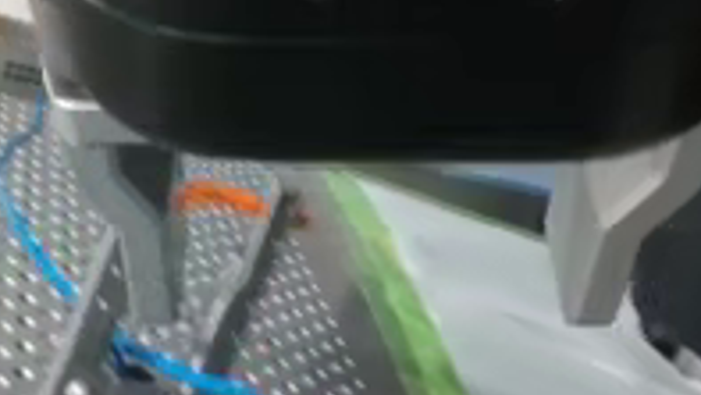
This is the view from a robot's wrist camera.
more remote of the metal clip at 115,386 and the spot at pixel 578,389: The spot at pixel 578,389
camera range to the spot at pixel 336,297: 60.6 centimeters
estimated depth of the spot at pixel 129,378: 19.5 centimeters
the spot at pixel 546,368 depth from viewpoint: 67.0 centimeters
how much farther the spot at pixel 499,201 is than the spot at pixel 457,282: 25.5 centimeters
